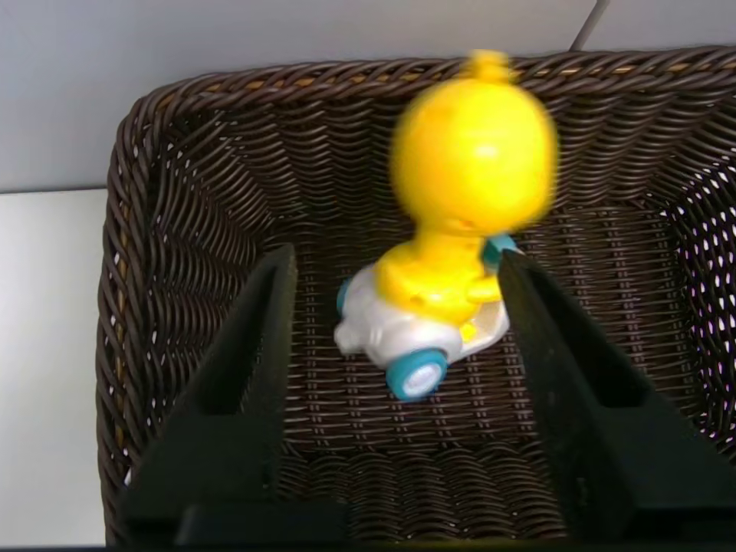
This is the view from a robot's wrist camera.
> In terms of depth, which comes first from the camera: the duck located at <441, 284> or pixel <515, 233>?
The duck located at <441, 284> is nearer.
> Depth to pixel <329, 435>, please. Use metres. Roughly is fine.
I'd say 0.26 metres.
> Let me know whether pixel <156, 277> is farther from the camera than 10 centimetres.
Yes
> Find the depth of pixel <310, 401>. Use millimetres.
Estimated at 266 millimetres.
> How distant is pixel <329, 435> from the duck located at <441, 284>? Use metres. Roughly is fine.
Straight line: 0.11 metres.
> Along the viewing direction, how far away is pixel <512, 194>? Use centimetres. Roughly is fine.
Maybe 18 centimetres.
